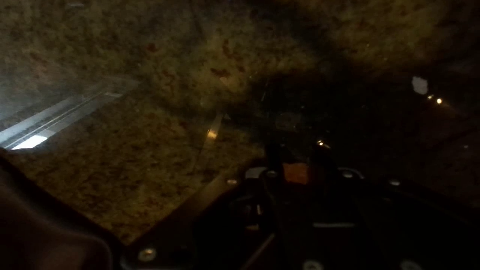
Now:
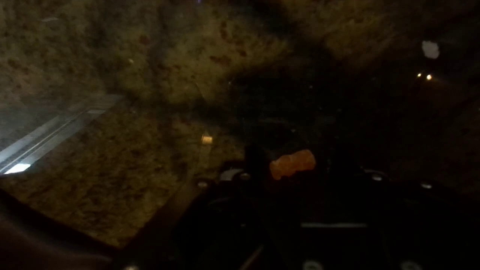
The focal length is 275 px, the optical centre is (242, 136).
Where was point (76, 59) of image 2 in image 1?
[90, 58]
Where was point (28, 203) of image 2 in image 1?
[35, 181]
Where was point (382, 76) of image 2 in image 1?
[371, 105]
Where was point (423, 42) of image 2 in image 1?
[414, 77]
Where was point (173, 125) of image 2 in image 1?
[171, 127]
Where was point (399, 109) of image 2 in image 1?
[385, 137]
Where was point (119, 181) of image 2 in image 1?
[118, 171]
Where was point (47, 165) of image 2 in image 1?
[55, 149]
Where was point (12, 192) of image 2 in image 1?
[22, 168]
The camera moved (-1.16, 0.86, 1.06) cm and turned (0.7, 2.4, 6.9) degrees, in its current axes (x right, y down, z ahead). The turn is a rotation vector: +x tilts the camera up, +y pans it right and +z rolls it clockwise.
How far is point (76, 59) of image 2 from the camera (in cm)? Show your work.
Same point in image 1: (90, 58)
Lens distortion: small
Without the rotation = (90, 58) rotated by (-0.7, -2.4, -6.9) degrees = (67, 80)
Disparity in y = 80 - 59 = 21 px
Pixels from centre = 80 - 136 = -56 px
Depth = (focal length * move down - pixels from centre * move ahead) / disparity = (275 * 0.86 - (-56) * 1.06) / 21 = (236.5 - (-59.36)) / 21 = 295.86 / 21 = 14.1 cm
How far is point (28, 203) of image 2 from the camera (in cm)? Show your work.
Same point in image 1: (35, 181)
Lens distortion: small
Without the rotation = (35, 181) rotated by (-0.7, -2.4, -6.9) degrees = (23, 212)
Disparity in y = 212 - 203 = 9 px, too small to triangulate
Depth by eye ~ 18.5 cm
